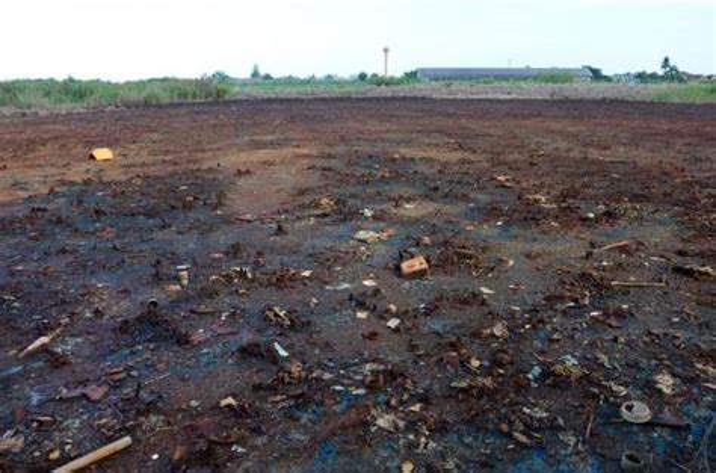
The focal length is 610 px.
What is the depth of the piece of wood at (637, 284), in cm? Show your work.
Edge pixels: (610, 283), (665, 285)
Real span: about 37.0 cm
Span in pixels = sqrt((665 - 610)^2 + (285 - 283)^2) = 55 px
Distance from the camera = focal length * real span / span in pixels = 610 * 37.0 / 55 = 410.4 cm
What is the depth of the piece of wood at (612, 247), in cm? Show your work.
Edge pixels: (593, 250), (630, 241)
Real span: about 31.0 cm
Span in pixels = sqrt((630 - 593)^2 + (250 - 241)^2) = 38 px
Distance from the camera = focal length * real span / span in pixels = 610 * 31.0 / 38 = 497.6 cm
